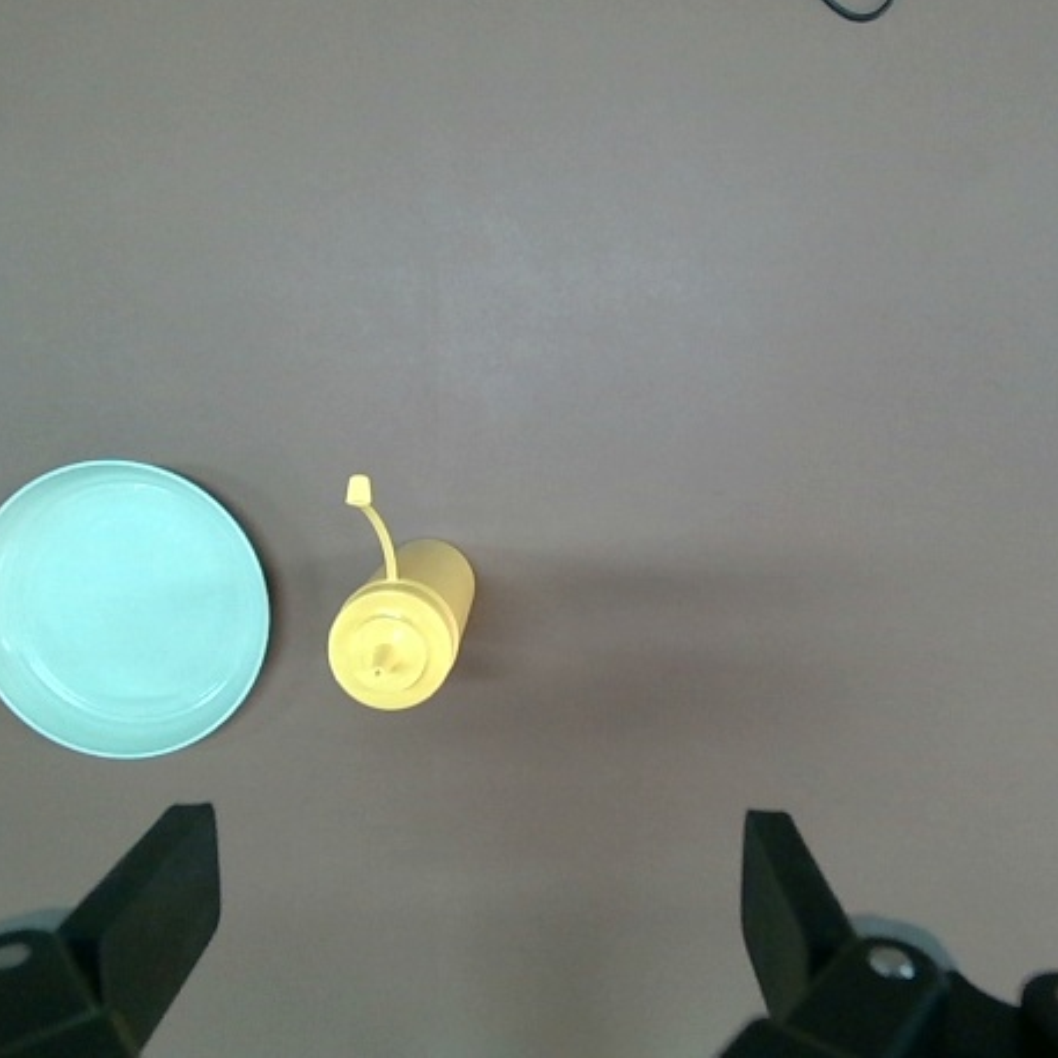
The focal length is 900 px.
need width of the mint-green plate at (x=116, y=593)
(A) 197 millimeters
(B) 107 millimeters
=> (A)
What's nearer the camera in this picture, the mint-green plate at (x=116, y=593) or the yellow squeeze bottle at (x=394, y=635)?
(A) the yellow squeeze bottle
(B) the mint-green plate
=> (A)
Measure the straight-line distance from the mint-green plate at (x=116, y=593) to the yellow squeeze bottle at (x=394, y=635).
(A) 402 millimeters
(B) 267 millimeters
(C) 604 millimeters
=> (B)
